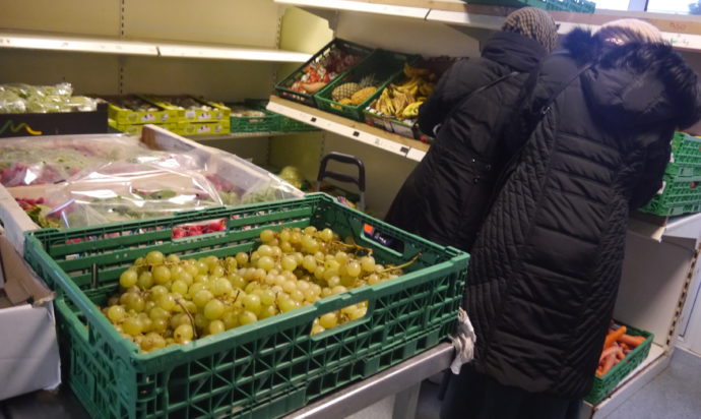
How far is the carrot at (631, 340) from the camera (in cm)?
268.0
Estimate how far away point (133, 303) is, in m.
1.00
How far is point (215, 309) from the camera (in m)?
0.94
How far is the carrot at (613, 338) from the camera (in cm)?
267.5
